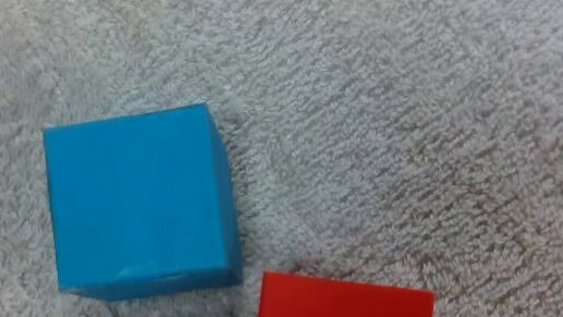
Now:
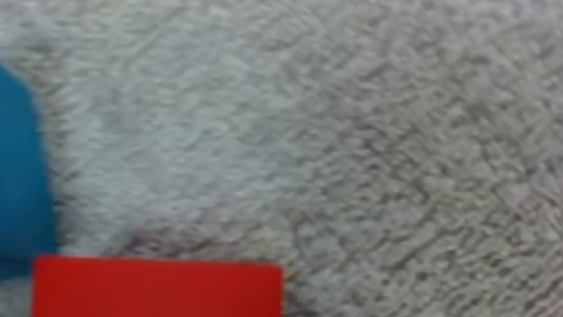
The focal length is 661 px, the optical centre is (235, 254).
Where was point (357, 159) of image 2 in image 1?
[470, 216]
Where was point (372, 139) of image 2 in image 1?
[483, 202]
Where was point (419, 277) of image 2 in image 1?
[516, 310]
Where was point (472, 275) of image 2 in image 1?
[557, 311]
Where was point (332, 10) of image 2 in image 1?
[455, 103]
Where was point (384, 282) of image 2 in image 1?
[489, 312]
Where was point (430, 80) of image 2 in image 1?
[528, 160]
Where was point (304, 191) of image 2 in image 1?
[428, 238]
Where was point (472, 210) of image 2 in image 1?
[558, 262]
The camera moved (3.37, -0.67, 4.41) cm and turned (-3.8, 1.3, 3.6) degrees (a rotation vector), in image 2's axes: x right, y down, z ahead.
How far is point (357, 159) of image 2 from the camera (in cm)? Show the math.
Match in image 1: (470, 216)
Lens distortion: small
With the camera's turn undone = (470, 216) rotated by (3.8, -1.3, -3.6) degrees = (451, 158)
Disparity in x = 451 - 357 = 94 px
Pixels from centre = 451 - 235 = 216 px
Depth = (focal length * move right - pixels from centre * move ahead) / disparity = (661 * 3.37 - 216 * 4.41) / 94 = (2227.57 - 952.56) / 94 = 1275.01 / 94 = 13.6 cm
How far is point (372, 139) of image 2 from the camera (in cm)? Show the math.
Match in image 1: (483, 202)
Lens distortion: small
With the camera's turn undone = (483, 202) rotated by (3.8, -1.3, -3.6) degrees = (463, 143)
Disparity in x = 463 - 372 = 91 px
Pixels from centre = 463 - 235 = 228 px
Depth = (focal length * move right - pixels from centre * move ahead) / disparity = (661 * 3.37 - 228 * 4.41) / 91 = (2227.57 - 1005.48) / 91 = 1222.09 / 91 = 13.4 cm
